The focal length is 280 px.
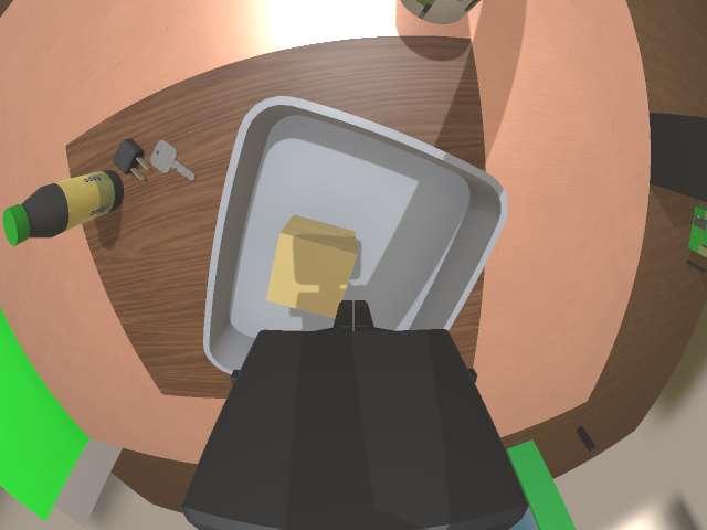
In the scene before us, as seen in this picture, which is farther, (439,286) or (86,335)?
(86,335)

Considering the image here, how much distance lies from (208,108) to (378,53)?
0.502 ft

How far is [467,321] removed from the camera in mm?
294

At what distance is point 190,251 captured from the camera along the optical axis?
0.251 metres

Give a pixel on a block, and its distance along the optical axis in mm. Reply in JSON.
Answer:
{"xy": [312, 266], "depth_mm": 199}

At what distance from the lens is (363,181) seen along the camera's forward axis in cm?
23.0

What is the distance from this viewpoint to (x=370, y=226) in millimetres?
246

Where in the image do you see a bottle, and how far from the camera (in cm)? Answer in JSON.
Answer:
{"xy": [63, 205], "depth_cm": 14.1}

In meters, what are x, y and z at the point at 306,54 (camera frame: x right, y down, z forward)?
(-0.039, -0.174, 0.188)

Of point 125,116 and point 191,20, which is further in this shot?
point 125,116

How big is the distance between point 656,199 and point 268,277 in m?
2.348

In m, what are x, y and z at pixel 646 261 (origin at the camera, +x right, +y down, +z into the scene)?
(2.137, -0.028, 1.281)

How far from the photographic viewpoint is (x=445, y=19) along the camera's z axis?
6.45 inches

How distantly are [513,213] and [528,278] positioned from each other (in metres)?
0.082

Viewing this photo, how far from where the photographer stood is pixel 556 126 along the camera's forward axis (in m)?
0.212

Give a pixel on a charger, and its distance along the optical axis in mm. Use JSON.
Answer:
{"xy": [129, 158], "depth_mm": 195}

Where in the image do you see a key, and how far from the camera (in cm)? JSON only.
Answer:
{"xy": [169, 159], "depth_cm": 21.2}

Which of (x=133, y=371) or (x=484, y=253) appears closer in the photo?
(x=484, y=253)

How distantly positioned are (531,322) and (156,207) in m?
0.445

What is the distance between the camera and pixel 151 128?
0.201 metres

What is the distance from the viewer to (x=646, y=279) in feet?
4.413

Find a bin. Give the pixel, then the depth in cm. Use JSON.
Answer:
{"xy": [356, 190], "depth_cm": 23.3}
